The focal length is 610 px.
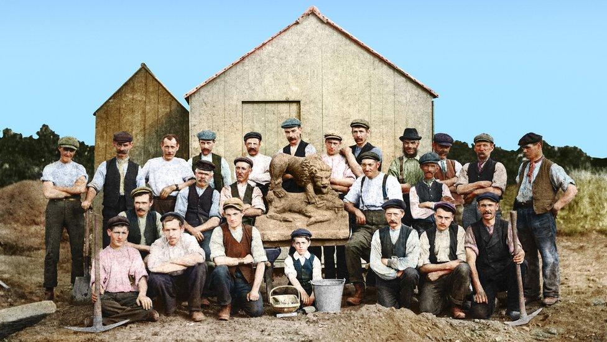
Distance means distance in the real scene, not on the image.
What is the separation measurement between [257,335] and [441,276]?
92.2 inches

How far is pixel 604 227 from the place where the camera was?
51.7ft

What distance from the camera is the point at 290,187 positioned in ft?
27.9

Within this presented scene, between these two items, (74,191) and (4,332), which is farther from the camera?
(74,191)

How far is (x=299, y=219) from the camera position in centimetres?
799

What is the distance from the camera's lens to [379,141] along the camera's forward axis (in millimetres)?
11125

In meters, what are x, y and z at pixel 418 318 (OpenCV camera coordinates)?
(1.24, 1.59, 6.63)

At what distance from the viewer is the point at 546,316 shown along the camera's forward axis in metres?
7.66

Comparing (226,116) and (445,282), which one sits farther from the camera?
(226,116)

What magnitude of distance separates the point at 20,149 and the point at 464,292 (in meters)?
17.8

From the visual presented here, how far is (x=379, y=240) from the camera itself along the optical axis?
24.6ft

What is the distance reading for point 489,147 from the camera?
856 centimetres

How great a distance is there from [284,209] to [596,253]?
862 cm

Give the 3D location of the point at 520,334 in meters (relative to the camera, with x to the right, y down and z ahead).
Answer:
(2.42, 1.82, 6.86)

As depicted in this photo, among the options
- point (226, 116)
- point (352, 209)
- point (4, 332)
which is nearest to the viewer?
point (4, 332)

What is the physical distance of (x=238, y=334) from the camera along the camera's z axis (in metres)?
6.46

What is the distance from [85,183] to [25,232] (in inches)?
366

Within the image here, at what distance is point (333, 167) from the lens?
28.6 ft

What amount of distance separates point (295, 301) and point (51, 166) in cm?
399

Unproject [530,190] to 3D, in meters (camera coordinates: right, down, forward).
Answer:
(3.02, 0.26, 8.18)

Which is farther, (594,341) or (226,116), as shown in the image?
(226,116)

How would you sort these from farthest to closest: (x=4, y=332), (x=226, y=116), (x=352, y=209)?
1. (x=226, y=116)
2. (x=352, y=209)
3. (x=4, y=332)

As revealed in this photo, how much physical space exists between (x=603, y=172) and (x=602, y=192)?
1.70 m
